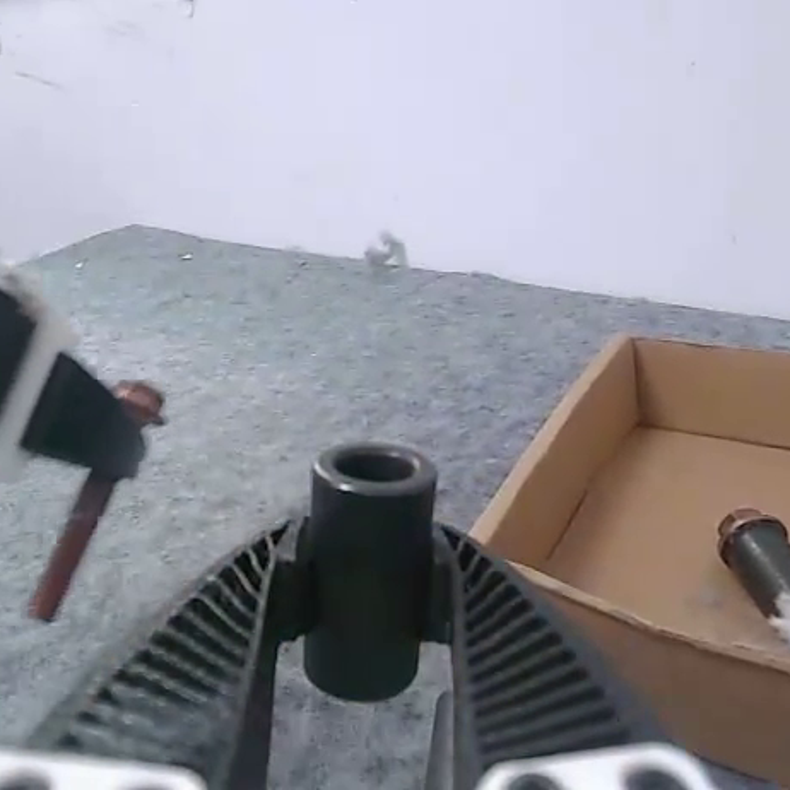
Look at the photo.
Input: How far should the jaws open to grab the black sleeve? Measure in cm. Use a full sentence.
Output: Width-wise, the black sleeve comes in at 1.7 centimetres.
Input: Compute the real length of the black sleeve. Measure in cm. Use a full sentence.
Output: The object referred to as the black sleeve is roughly 3.9 centimetres long.
